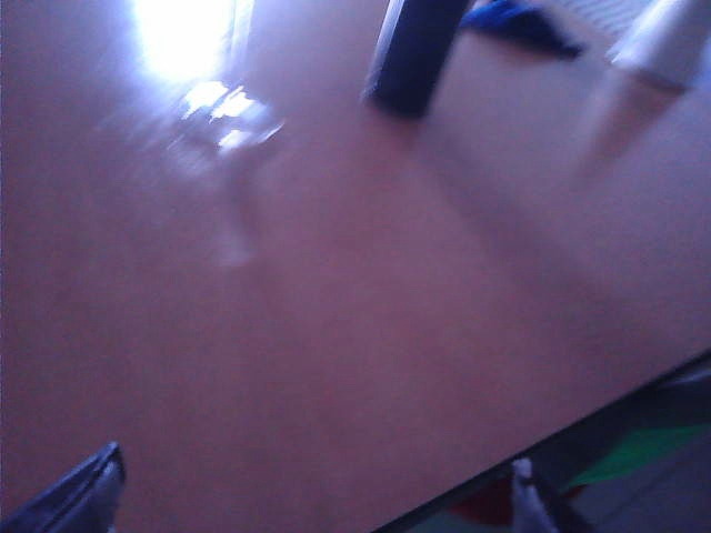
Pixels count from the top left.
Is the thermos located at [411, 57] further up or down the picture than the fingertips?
up
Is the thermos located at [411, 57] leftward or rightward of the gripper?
right
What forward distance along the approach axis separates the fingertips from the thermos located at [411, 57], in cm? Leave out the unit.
43.1
